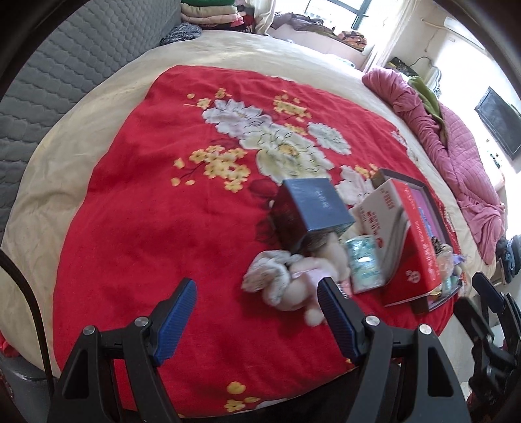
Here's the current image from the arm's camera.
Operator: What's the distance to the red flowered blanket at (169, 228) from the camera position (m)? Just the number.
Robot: 0.224
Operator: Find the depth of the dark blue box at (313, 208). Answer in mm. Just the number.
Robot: 222
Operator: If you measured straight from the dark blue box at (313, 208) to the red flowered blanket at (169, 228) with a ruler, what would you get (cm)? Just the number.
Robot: 17.0
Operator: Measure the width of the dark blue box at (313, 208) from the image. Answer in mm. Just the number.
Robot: 96
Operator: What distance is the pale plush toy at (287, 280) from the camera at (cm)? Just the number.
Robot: 17.9
